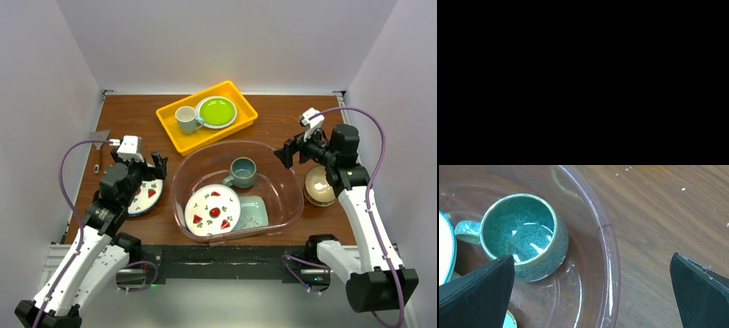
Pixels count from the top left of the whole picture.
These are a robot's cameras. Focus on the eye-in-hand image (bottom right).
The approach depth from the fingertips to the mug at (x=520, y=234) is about 16.3 centimeters.
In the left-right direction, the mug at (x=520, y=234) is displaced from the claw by 10.5 centimeters left.
